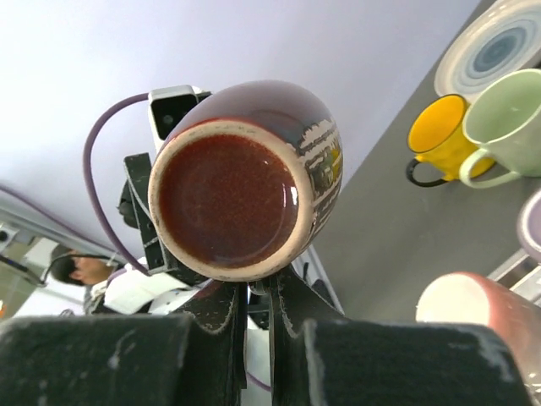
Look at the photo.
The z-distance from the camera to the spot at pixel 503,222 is 379 mm.
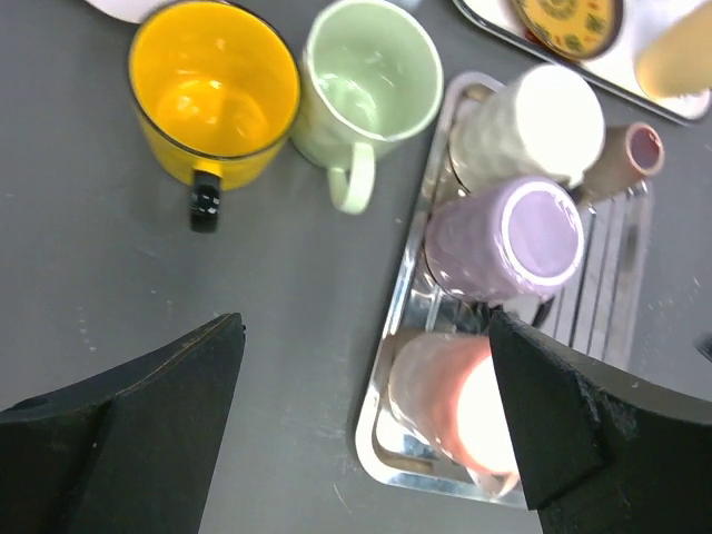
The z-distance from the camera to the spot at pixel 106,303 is 273 mm.
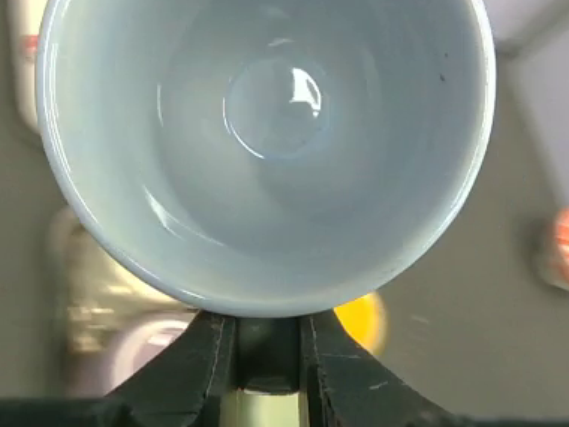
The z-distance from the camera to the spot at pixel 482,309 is 644 mm.
